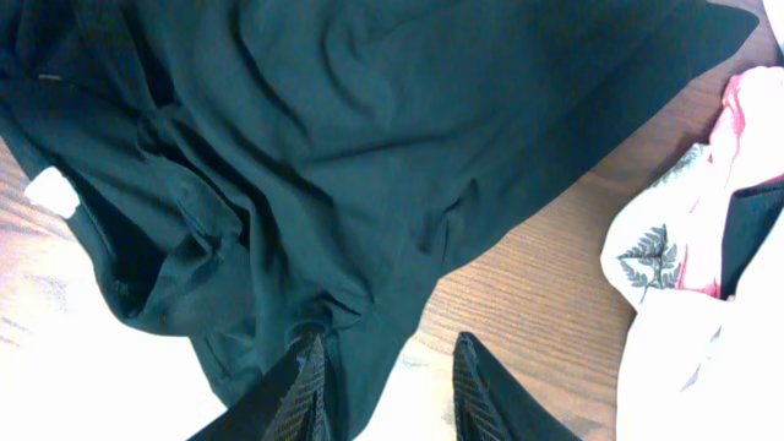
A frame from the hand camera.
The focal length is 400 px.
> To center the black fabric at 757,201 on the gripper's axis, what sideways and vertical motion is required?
right by 27.4 centimetres; down by 3.9 centimetres
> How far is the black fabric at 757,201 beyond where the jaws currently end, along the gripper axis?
20.3 centimetres
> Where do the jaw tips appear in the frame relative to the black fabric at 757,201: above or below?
below
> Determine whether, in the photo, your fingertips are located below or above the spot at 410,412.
above
